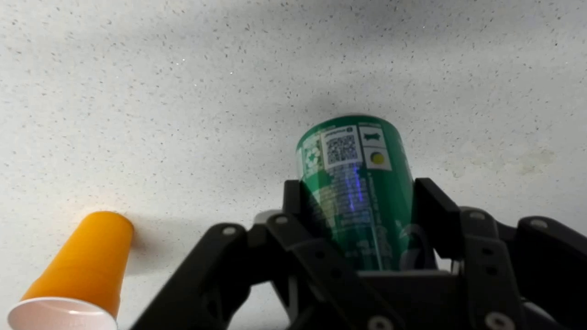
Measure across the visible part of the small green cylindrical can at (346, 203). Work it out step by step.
Physical size ≈ 4.8 cm
Edges: (310, 213), (413, 185)
Size in pixels = √((413 - 310)² + (213 - 185)²) = 107 px
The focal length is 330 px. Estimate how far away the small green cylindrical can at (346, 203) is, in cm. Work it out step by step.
Depth = focal length · physical size / size in pixels = 330 · 4.8 / 107 = 14.8 cm
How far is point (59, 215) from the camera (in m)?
0.385
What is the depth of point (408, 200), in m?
0.142
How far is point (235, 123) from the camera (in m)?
0.333
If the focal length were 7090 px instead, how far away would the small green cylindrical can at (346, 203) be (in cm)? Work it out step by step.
Depth = focal length · physical size / size in pixels = 7090 · 4.8 / 107 = 318.1 cm
